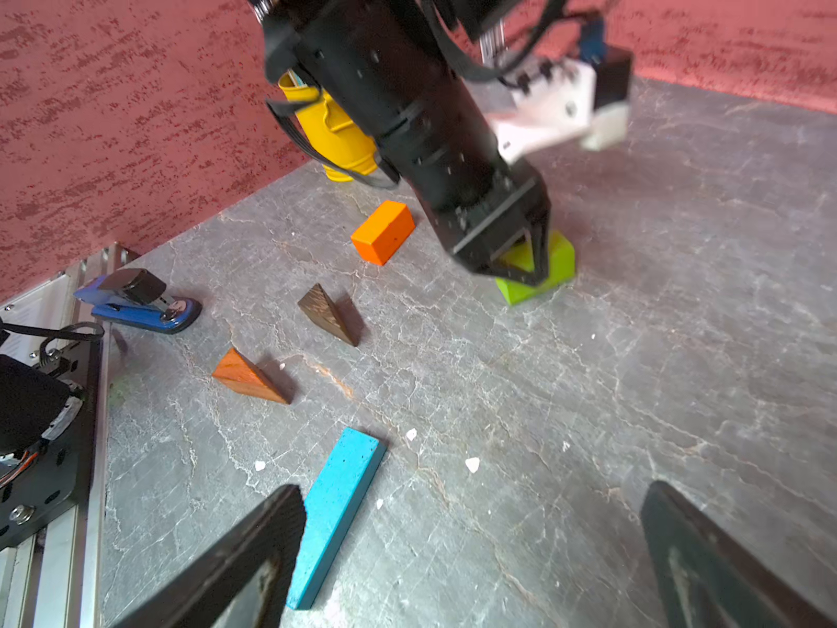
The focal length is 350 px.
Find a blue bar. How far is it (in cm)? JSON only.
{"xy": [341, 501], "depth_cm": 21.5}
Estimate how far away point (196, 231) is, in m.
0.494
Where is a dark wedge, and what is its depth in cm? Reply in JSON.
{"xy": [329, 315], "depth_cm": 29.4}
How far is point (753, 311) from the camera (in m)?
0.247
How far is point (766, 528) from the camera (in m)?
0.177
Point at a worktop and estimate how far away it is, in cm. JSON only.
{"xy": [733, 327], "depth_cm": 24.3}
